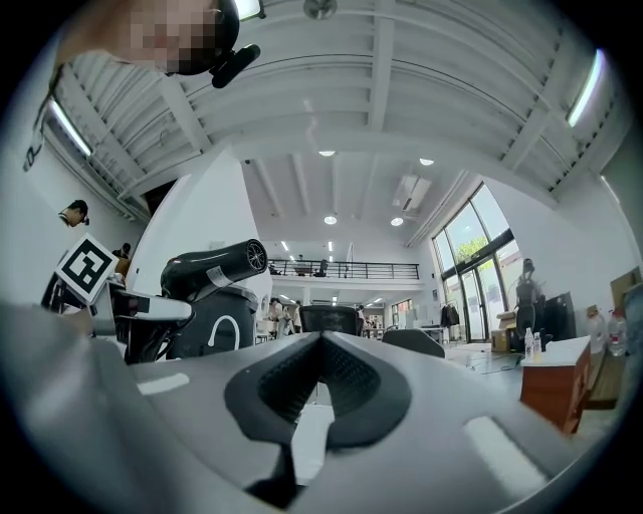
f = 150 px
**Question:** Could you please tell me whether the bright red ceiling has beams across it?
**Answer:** The ceiling does have beams across it, but it is white rather than bright red.

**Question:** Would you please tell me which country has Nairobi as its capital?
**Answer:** Kenya.

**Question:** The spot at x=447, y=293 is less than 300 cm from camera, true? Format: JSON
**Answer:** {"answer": false}

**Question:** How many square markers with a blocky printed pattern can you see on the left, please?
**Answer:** Just one.

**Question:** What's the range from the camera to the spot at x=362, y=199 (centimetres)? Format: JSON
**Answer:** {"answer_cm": 604}

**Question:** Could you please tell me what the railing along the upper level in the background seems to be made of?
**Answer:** The railing seems to be made of metal.

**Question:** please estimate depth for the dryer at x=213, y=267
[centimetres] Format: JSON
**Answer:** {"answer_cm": 16}

